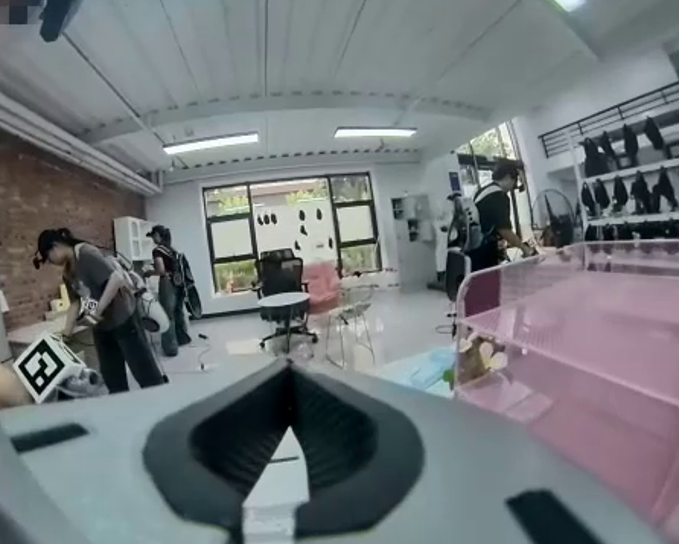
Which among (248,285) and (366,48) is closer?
(366,48)

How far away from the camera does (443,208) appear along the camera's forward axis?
188.33 inches

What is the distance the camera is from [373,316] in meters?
3.352

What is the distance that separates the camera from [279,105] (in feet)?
7.025

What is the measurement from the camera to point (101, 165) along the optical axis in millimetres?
1751

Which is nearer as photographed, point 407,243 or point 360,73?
point 360,73

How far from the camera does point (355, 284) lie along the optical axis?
4.502 meters

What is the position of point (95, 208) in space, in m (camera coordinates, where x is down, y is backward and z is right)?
(-0.818, -1.990, -3.265)

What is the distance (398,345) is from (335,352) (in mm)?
669

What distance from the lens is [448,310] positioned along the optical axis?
325.2 centimetres

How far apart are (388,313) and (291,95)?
314.1 centimetres

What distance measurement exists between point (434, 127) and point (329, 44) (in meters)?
2.546

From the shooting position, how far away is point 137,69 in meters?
1.072

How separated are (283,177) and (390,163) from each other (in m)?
2.223

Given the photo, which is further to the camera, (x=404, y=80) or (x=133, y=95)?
(x=404, y=80)

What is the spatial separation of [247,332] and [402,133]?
3.627 m

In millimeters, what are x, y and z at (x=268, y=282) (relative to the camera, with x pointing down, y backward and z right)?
(146, -2860, -901)

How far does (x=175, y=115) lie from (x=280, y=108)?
1.218 m

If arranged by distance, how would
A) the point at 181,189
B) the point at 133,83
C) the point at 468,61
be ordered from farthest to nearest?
the point at 181,189 > the point at 468,61 > the point at 133,83

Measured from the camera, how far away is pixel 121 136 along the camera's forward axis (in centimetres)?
164.5

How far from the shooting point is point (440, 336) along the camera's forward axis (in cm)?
255.3

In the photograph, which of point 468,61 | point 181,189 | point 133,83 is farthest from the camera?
point 181,189

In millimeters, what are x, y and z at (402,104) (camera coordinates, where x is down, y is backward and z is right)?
(-2155, -2596, 907)
